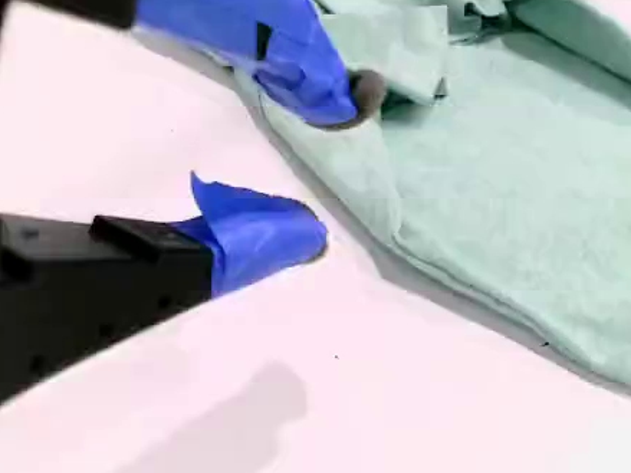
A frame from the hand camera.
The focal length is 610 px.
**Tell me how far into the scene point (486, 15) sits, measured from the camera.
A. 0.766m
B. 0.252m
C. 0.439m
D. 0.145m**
B

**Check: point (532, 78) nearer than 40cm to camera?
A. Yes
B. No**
A

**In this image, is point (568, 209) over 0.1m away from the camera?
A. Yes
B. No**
A

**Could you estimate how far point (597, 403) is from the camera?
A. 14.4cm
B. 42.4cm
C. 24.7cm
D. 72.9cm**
A

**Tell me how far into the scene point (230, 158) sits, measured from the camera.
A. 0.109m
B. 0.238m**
B

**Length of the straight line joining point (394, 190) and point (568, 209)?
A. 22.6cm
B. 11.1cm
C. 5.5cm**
C

